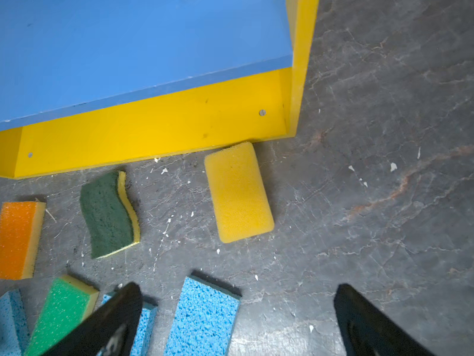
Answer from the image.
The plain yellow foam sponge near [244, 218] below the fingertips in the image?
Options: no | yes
no
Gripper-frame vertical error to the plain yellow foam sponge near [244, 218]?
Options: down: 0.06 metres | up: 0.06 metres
down: 0.06 metres
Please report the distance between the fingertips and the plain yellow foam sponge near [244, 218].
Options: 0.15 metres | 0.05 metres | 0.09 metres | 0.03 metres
0.15 metres
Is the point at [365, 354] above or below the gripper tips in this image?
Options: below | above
below
